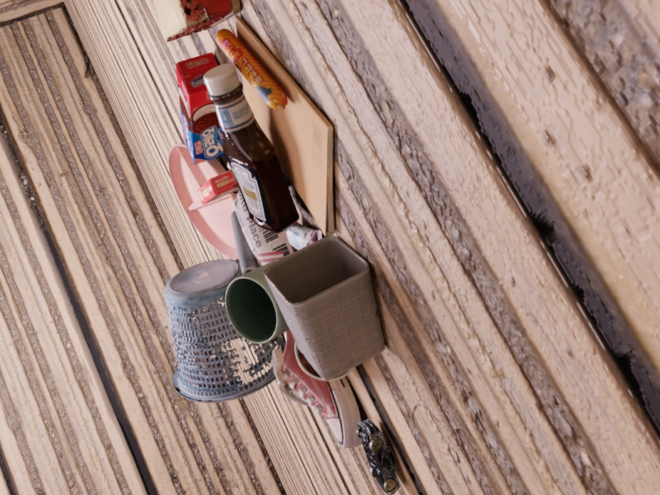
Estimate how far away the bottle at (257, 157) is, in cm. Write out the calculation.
Opposite edges: (213, 67), (281, 232)
Physical size ≈ 20.1 cm
Size in pixels = sqrt((281 - 213)^2 + (232 - 67)^2) = 178 px
Focal length ≈ 650 px
Distance = focal length * physical size / size in pixels = 650 * 20.1 / 178 = 73.4 cm
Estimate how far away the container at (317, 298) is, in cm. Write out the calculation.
Opposite edges: (305, 247), (360, 364)
Physical size ≈ 13.7 cm
Size in pixels = sqrt((360 - 305)^2 + (364 - 247)^2) = 129 px
Distance = focal length * physical size / size in pixels = 650 * 13.7 / 129 = 69.0 cm
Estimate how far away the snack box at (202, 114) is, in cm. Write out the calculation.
Opposite edges: (195, 56), (207, 160)
Physical size ≈ 15.3 cm
Size in pixels = sqrt((207 - 195)^2 + (160 - 56)^2) = 105 px
Distance = focal length * physical size / size in pixels = 650 * 15.3 / 105 = 94.7 cm
